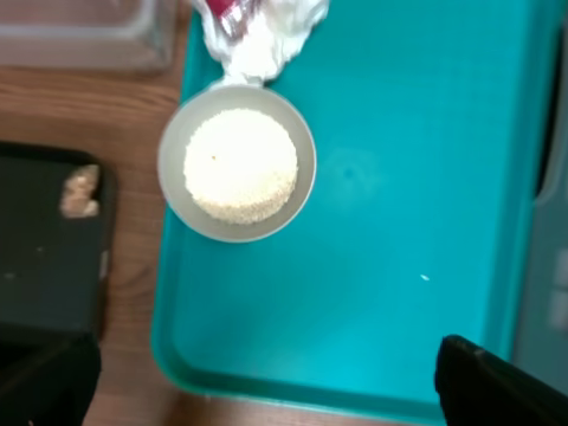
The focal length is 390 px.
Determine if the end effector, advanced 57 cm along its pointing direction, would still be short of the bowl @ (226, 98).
No
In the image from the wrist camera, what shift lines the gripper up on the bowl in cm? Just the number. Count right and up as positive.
(-3.4, 1.9)
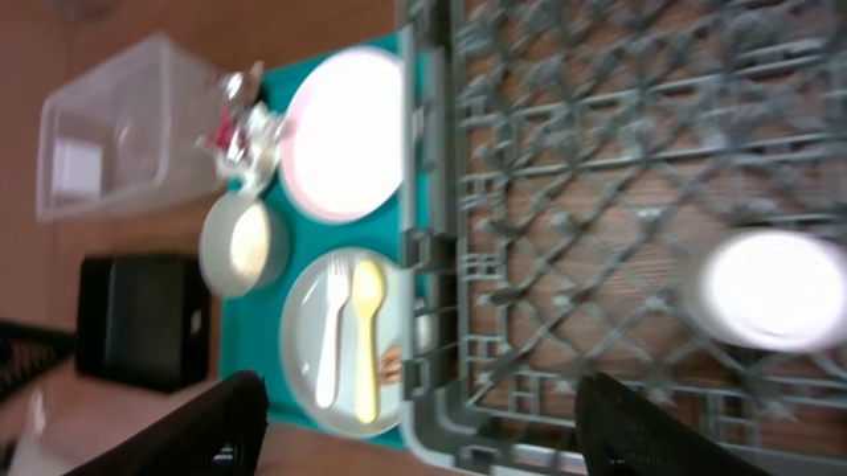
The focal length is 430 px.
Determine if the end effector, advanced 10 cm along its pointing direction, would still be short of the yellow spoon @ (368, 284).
Yes
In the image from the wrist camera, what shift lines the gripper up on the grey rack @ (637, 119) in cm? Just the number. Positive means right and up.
(16.7, 1.6)
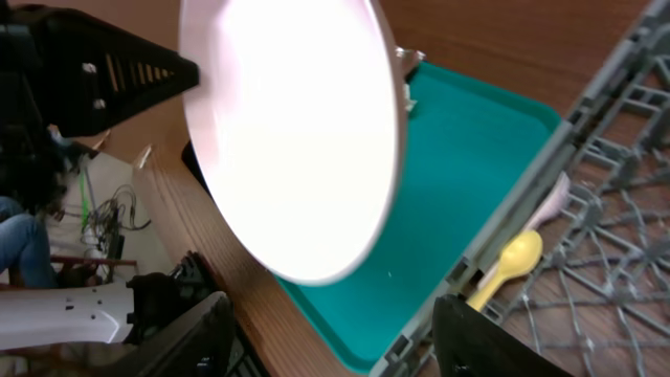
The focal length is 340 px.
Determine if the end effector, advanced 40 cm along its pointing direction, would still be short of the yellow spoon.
No
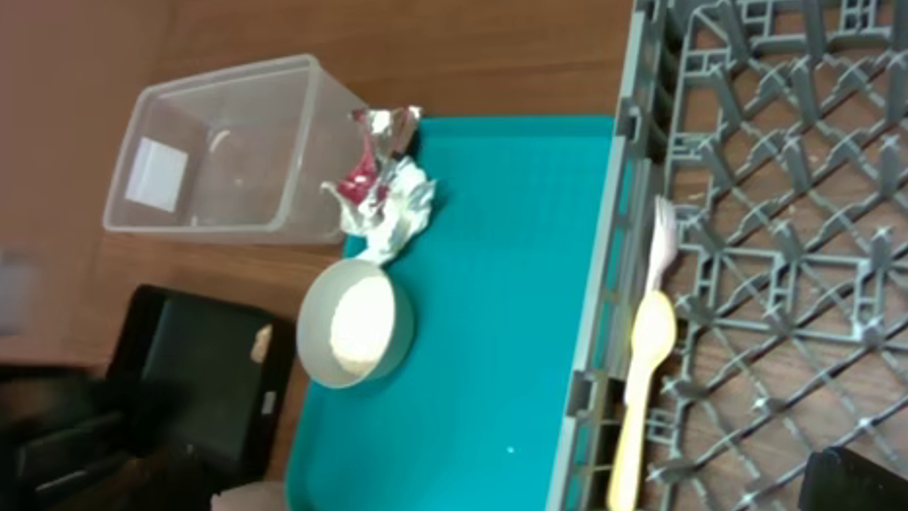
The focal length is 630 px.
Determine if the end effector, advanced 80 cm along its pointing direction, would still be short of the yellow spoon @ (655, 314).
No
